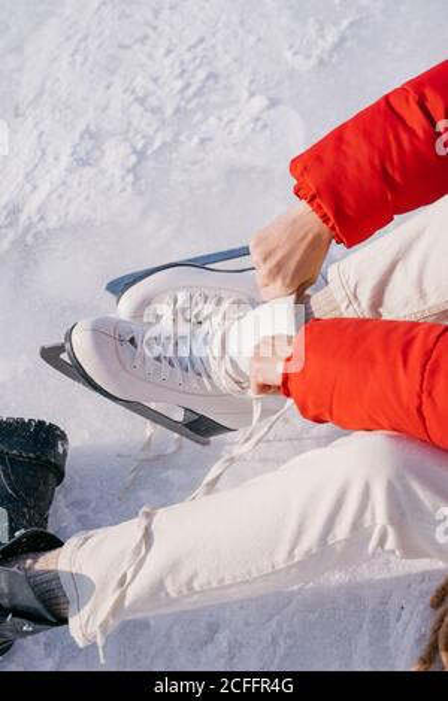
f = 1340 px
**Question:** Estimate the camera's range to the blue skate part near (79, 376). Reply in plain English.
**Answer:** About 5 feet from the camera.

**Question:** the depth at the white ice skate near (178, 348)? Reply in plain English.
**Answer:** 5 feet, roughly.

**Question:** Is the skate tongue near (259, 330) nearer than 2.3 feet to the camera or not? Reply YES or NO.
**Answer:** NO

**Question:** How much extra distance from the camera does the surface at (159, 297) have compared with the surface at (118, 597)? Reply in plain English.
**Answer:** Around 1 foot deeper.

